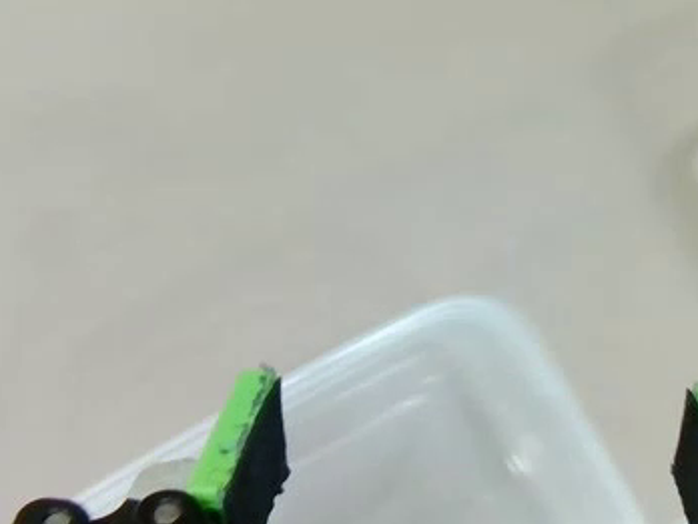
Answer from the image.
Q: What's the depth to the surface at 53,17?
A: 43.4 centimetres.
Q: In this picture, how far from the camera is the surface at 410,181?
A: 43.0 centimetres.
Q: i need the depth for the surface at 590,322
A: 42.6 centimetres.
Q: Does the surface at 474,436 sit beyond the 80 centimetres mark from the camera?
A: No.
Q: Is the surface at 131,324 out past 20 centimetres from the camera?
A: Yes.
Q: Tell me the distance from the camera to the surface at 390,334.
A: 42.1 centimetres.
